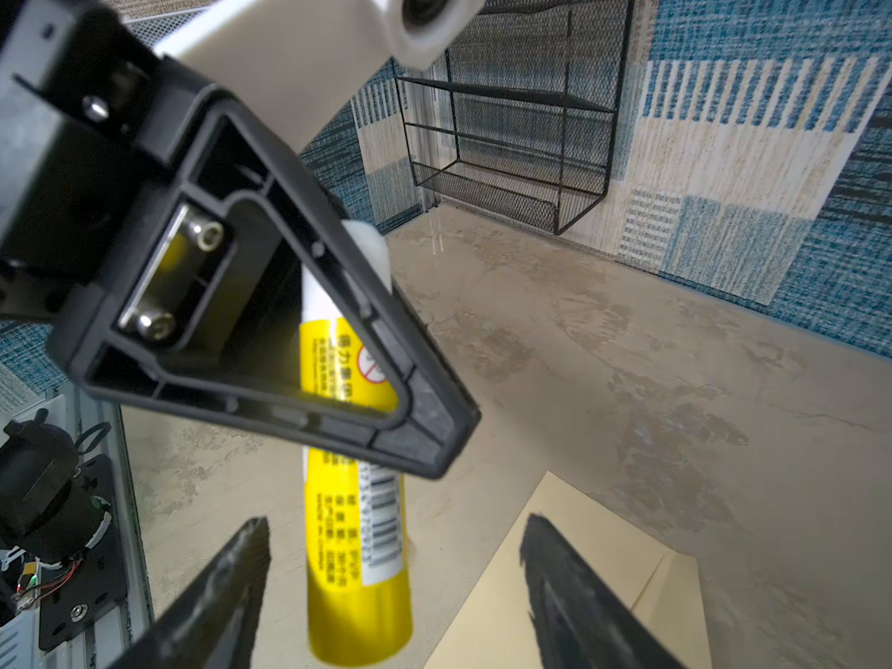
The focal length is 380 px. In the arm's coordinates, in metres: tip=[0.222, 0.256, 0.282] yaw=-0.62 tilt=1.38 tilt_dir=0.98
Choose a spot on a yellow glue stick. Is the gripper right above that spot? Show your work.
Yellow glue stick: pixel (357, 521)
Spot straight below the gripper: (393, 544)
Error right in the picture ≈ -0.005 m
Error up in the picture ≈ -0.003 m
Picture right, in the arm's axes = (cos(yaw), sin(yaw)) = (cos(-0.62), sin(-0.62)) = (0.814, -0.581)
Picture up, in the arm's axes = (-sin(yaw), cos(yaw)) = (0.581, 0.814)
Move = error right · picture right + error up · picture up = -0.005 · (0.814, -0.581) + (-0.003) · (0.581, 0.814) = (-0.006, 0.000) m
Goal = tip + move = (0.222, 0.256) + (-0.006, 0.000) = (0.216, 0.256) m
Distance to move = √((-0.006)² + 0.000²) = 0.006 m
Lined up (within 0.02 m)? 0.006 < 0.02, so yes
